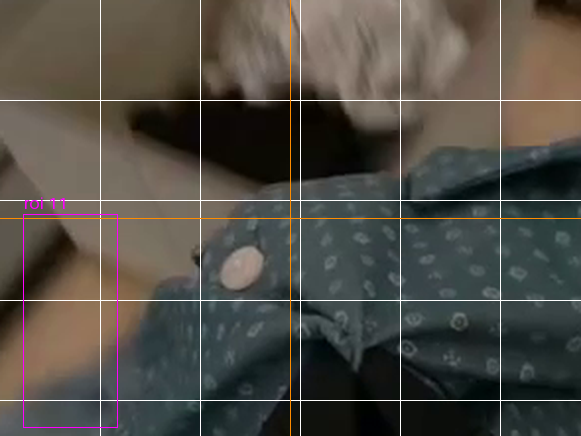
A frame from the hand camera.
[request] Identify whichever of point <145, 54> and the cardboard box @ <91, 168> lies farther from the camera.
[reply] Point <145, 54>
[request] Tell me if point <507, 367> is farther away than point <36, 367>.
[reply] No
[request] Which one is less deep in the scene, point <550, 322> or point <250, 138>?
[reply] Point <550, 322>
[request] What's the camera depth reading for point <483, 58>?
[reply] 38.1 centimetres
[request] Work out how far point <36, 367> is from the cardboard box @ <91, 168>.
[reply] 21.3 centimetres
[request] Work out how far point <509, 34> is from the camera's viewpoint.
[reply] 42.1 centimetres
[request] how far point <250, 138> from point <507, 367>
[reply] 30.6 centimetres
